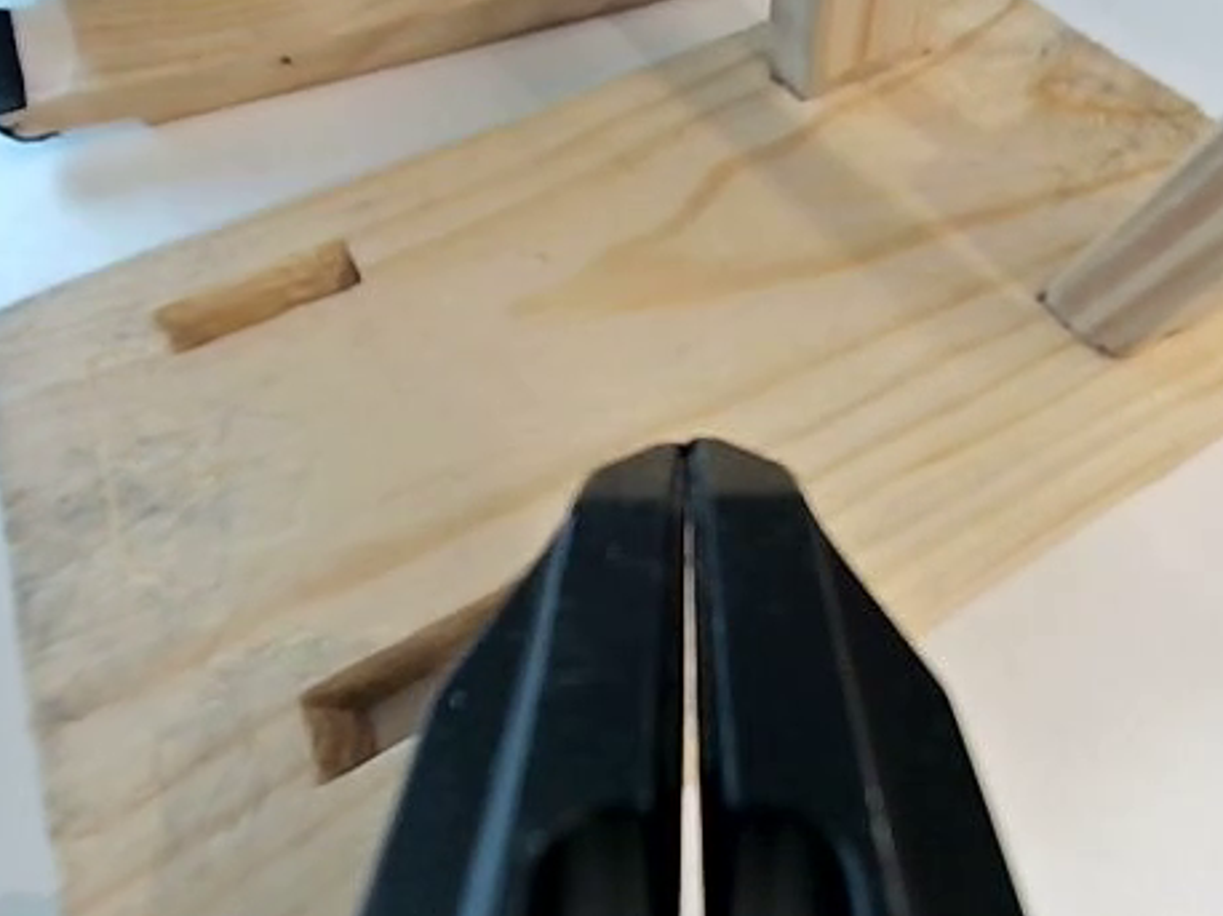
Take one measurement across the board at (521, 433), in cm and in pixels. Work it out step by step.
Real span ≈ 23.7 cm
Opposite edges: (41, 747), (1103, 54)
Apparent span = √((1103 − 41)² + (747 − 54)²) = 1268 px
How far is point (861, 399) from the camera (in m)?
0.138
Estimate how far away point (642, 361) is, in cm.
14.4
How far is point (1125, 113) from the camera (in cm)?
17.4
